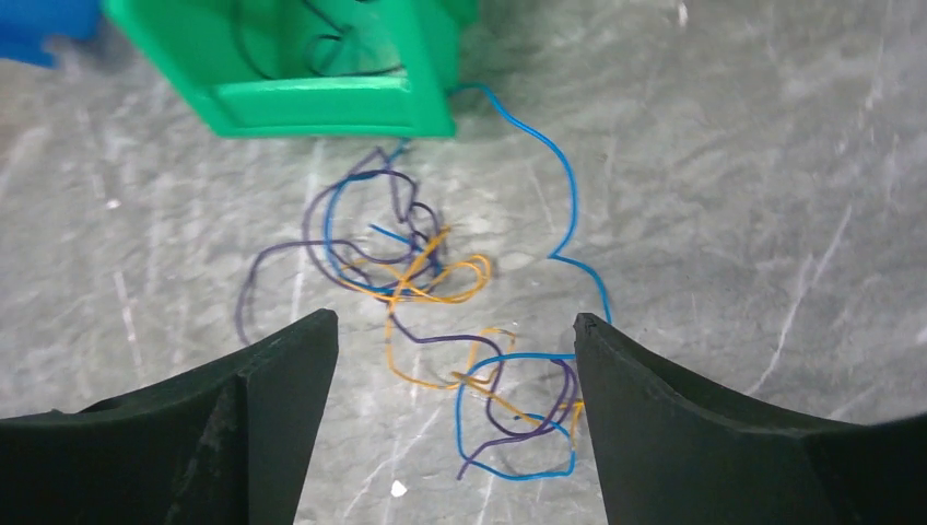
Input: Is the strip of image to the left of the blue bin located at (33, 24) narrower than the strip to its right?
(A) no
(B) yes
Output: B
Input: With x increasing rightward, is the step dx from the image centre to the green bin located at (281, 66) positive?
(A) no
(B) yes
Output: A
